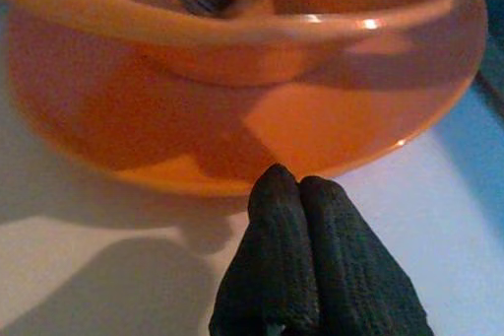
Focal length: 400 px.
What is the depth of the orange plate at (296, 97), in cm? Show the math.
Actual span ≈ 15.9 cm
Endpoints: (18, 105), (462, 93)
Span in the image = √((462 - 18)² + (105 - 93)²) = 444 px
Depth = focal length × actual span / span in the image = 400 × 15.9 / 444 = 14.3 cm
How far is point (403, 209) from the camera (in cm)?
14.5
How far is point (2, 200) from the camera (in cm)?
13.7
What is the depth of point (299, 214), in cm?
7.4
